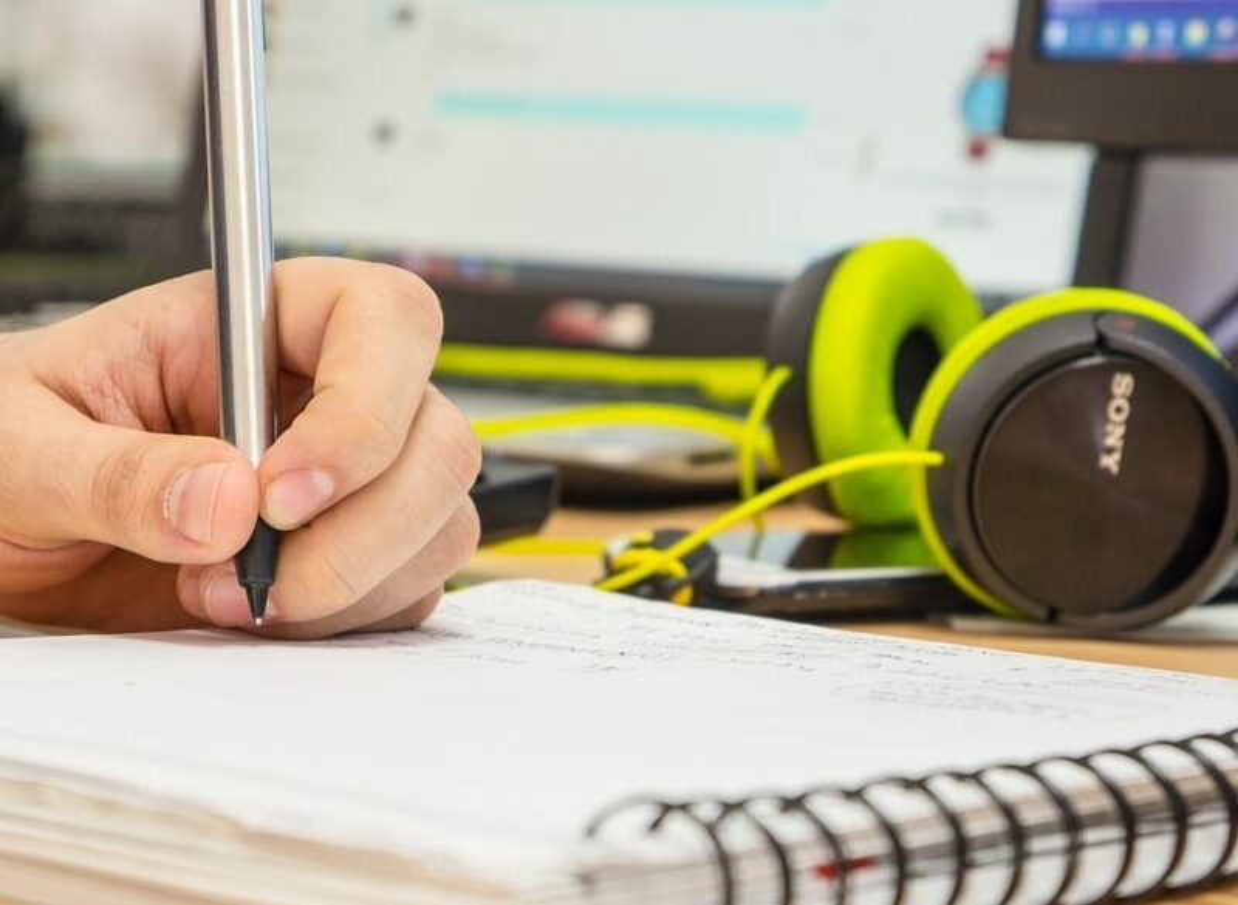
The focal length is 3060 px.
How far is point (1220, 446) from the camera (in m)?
0.729
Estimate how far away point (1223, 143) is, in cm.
87.4
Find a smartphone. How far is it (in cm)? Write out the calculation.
Position in the image: (833, 577)
Endpoints: (718, 568), (975, 605)
Span in the image = √((975 - 718)² + (605 - 568)²) = 260 px
Actual span ≈ 6.5 cm
Distance from the camera = focal length × actual span / span in the image = 3060 × 6.5 / 260 = 76.5 cm
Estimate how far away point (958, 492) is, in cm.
73.9
